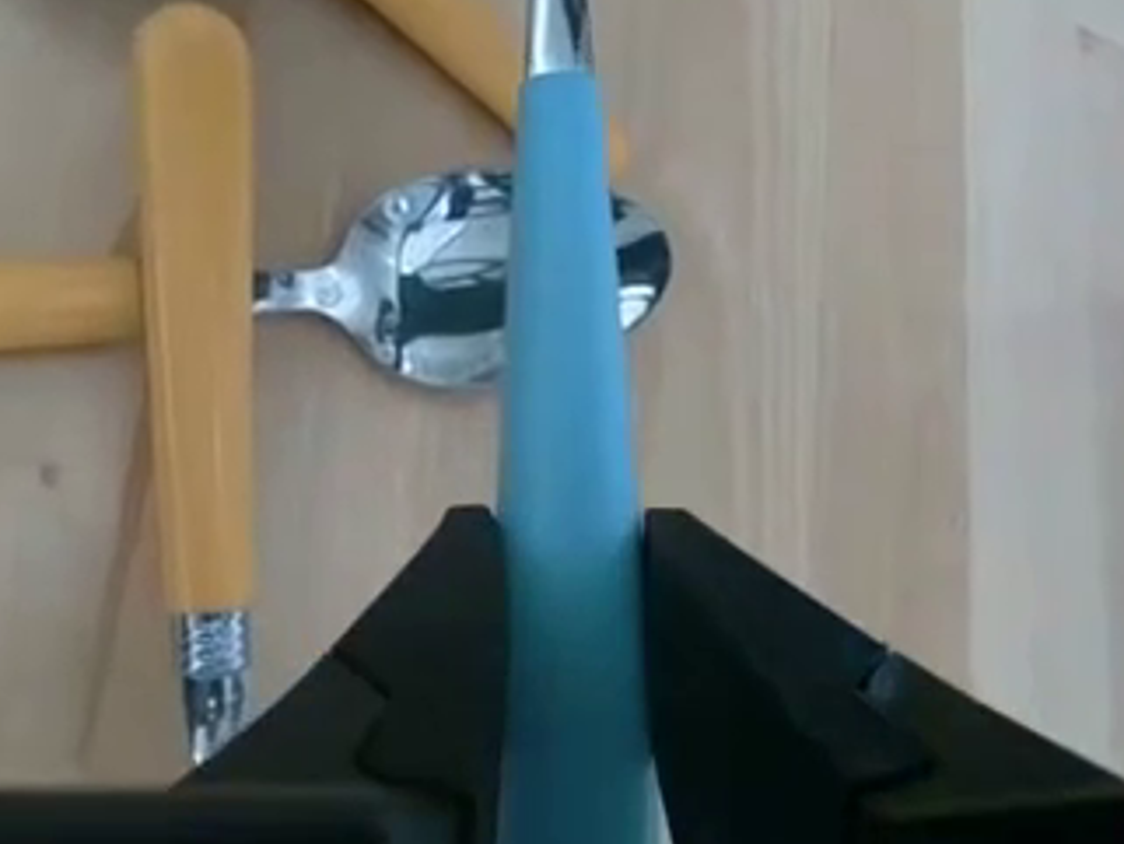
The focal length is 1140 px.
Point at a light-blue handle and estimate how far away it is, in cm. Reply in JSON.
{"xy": [576, 842], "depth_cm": 9.1}
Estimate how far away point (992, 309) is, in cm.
28.2
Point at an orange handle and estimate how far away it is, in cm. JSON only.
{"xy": [194, 68], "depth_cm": 18.1}
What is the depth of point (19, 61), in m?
0.188
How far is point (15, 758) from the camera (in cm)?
16.5
